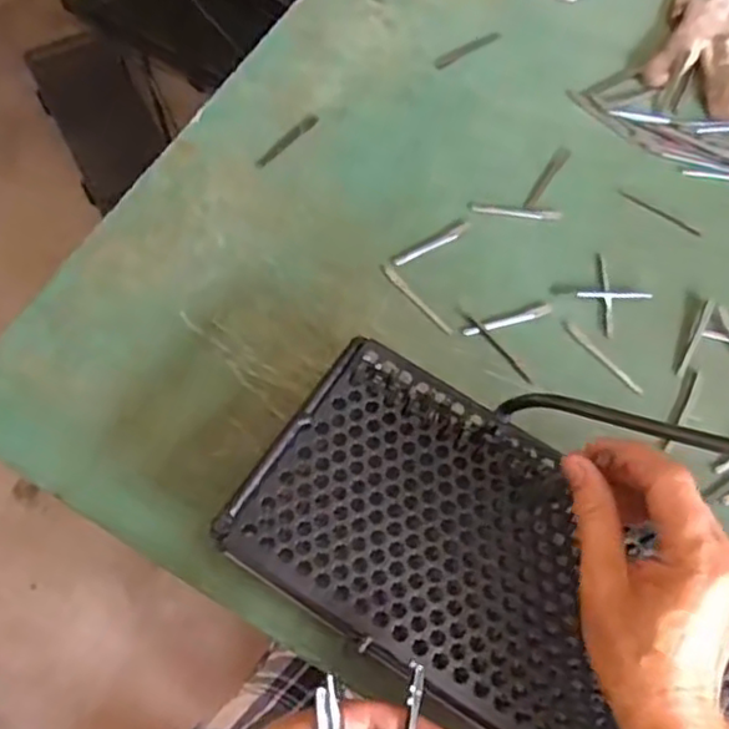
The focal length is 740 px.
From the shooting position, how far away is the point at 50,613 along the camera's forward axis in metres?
1.012

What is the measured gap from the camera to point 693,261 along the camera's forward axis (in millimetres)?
559

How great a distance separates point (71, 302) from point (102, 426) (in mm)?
100

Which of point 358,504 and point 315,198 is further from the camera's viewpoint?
point 315,198

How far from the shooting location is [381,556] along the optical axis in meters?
0.392

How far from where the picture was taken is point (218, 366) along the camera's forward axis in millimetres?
500

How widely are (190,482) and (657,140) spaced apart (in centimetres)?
45.3

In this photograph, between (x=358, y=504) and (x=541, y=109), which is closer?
(x=358, y=504)

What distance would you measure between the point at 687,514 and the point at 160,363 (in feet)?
1.106

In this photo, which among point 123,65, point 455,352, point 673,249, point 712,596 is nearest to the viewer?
point 712,596

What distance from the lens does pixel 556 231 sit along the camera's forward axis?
566 mm

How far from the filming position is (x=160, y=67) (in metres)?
1.120

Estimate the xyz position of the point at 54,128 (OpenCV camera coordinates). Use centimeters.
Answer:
(-57.5, -43.6, 136.6)

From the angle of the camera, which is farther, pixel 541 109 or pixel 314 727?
pixel 541 109

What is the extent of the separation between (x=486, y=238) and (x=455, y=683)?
322 mm

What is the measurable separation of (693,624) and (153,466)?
0.317 m

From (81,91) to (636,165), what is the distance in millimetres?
1093

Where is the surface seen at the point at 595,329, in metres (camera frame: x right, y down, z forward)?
(0.162, -0.025, 0.530)

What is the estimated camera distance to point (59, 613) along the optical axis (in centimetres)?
101.0

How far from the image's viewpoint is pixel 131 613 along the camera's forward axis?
99.5 cm

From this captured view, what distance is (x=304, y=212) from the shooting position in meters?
0.557

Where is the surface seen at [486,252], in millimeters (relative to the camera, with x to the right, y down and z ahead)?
(91, -83, 557)

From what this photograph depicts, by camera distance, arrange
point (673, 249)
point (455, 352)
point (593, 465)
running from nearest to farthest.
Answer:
1. point (593, 465)
2. point (455, 352)
3. point (673, 249)
